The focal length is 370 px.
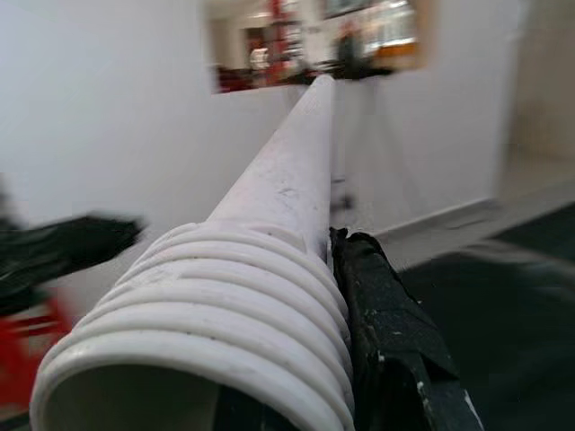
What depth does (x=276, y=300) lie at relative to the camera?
64 mm

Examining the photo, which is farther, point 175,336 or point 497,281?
point 497,281

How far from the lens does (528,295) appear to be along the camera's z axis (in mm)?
349

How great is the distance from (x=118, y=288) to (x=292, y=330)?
35mm

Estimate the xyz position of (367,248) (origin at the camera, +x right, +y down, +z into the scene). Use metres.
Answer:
(0.018, 0.009, 0.086)

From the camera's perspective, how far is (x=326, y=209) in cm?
11.0

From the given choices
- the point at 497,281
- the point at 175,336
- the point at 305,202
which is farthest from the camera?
the point at 497,281

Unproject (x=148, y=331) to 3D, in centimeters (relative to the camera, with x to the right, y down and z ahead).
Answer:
(-2.4, 2.0, 6.1)

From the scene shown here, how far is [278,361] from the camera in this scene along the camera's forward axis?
2.30 inches

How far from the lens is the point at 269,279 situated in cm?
6.4

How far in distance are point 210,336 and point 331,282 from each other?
0.02 metres

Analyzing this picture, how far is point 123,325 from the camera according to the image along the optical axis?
6.1 cm

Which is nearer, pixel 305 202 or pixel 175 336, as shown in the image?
pixel 175 336

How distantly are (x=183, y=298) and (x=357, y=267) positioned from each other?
35 millimetres

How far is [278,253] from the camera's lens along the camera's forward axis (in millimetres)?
68

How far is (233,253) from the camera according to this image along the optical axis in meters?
0.07

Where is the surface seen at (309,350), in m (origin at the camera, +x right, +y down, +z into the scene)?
(0.004, 0.024, 0.062)

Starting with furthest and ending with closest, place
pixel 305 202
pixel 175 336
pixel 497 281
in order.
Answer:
pixel 497 281
pixel 305 202
pixel 175 336

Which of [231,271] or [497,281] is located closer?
[231,271]

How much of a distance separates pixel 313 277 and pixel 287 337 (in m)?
0.01

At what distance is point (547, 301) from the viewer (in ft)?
1.12

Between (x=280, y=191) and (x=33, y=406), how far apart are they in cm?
6.8
